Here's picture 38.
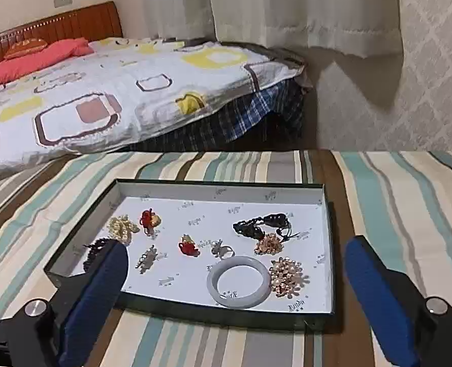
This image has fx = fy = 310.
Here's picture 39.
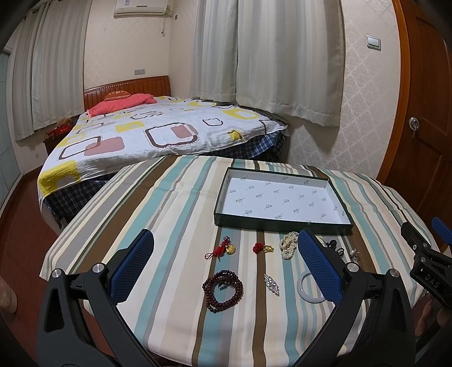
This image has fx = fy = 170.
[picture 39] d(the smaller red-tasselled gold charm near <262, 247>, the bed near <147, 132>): 29.9 in
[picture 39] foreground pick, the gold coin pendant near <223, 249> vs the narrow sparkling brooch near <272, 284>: The narrow sparkling brooch
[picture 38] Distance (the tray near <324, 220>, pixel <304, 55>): 33.0 in
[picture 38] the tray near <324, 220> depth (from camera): 15.5 in
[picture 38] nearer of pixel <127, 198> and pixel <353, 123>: Pixel <127, 198>
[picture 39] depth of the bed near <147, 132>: 30.9 in
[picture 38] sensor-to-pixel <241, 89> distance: 37.9 in
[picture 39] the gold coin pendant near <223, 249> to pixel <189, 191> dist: 8.3 in
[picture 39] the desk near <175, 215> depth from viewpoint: 15.3 in
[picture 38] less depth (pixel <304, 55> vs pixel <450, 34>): Pixel <450, 34>
